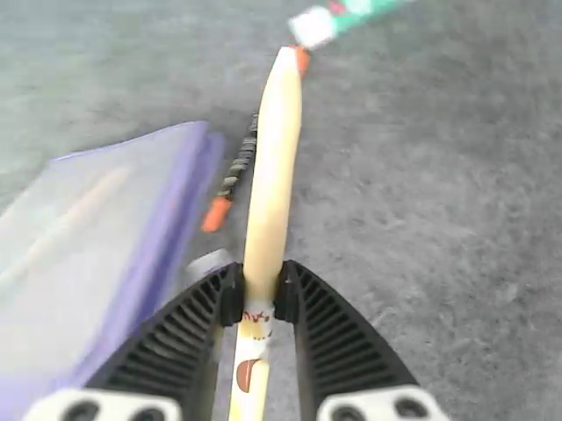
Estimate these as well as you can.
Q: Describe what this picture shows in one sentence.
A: A black gripper holds a long cream-coloured, pen-like object above a mottled grey surface, with a purple-edged flat item, an orange-and-black stick and a green-and-white tube nearby.
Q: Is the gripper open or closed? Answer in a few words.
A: Closed on an object
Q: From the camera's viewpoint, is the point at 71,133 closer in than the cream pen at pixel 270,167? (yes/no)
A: no
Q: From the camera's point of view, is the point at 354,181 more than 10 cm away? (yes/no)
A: yes
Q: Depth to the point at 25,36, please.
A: 29.6 cm
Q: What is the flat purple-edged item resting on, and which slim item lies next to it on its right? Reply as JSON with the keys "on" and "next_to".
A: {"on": "grey surface", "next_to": "orange-and-black stick"}
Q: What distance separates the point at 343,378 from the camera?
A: 8.4 cm
